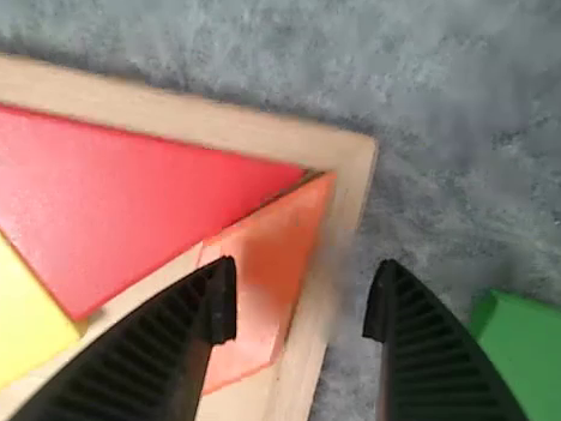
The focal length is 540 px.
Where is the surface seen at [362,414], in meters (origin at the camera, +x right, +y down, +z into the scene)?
(0.024, 0.060, 0.167)

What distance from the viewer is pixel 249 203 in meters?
0.143

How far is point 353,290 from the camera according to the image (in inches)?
6.24

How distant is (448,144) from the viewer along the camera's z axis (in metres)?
0.151

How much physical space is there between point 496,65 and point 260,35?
0.063 meters

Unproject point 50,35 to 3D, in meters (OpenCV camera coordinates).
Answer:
(-0.061, -0.046, 0.139)

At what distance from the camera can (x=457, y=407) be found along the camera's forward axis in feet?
0.288

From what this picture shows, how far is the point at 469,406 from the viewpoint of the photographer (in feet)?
0.289

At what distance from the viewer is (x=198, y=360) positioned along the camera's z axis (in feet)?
0.353

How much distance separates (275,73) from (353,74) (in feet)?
0.068

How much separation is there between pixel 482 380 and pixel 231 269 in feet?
0.184

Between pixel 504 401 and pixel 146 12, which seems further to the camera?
pixel 146 12

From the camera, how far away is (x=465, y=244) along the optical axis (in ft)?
0.516

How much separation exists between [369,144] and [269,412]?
3.25 inches

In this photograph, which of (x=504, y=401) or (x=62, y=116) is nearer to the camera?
(x=504, y=401)

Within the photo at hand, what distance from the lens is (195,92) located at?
144mm

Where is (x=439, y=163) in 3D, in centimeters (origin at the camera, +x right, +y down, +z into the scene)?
(4.4, -1.3, 15.2)

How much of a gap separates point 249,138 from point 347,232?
36 mm

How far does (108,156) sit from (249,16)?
0.171 ft

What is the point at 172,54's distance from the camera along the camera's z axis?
0.141 meters

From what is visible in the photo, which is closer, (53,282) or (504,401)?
(504,401)
